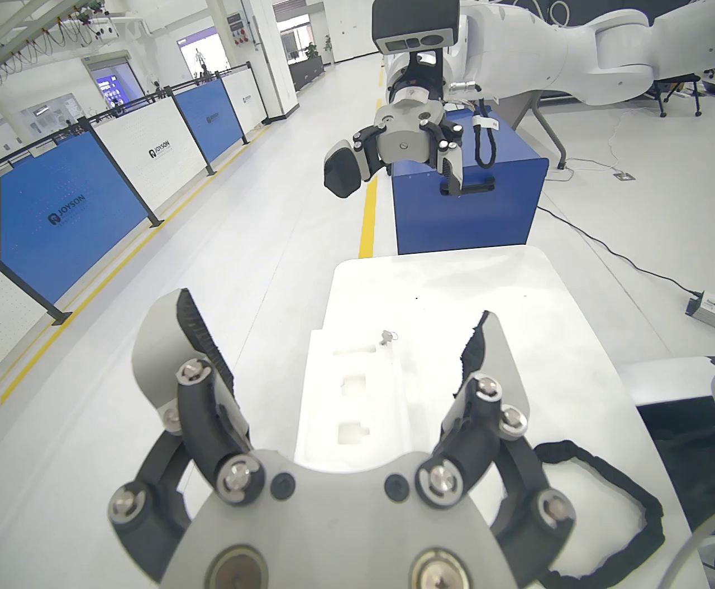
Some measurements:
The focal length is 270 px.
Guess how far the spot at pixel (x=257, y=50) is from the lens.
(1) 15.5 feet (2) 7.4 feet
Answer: 1
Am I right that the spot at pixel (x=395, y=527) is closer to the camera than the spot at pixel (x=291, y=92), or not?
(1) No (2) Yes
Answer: 2
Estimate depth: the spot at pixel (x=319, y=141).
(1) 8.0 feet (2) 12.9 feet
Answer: 2
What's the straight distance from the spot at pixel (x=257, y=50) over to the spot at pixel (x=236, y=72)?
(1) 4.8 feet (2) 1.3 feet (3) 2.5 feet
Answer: 3
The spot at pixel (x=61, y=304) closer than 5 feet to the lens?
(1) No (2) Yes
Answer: 1
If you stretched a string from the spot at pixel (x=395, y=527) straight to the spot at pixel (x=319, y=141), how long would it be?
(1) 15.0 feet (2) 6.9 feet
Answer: 1
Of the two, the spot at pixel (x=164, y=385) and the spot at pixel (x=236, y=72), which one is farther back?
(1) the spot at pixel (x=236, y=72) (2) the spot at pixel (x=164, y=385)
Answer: 1
